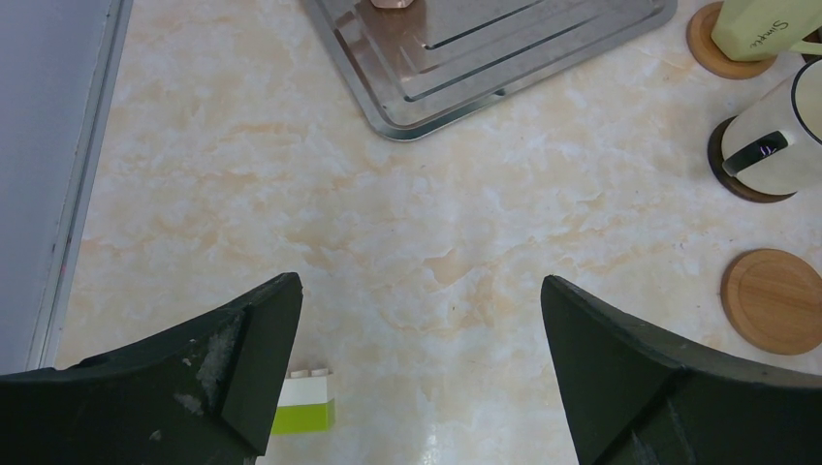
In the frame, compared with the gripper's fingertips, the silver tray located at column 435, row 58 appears higher.
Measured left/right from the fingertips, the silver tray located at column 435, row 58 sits 1.7 centimetres right.
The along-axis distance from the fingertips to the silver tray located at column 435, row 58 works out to 32.0 centimetres.
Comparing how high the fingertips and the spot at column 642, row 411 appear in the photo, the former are higher.
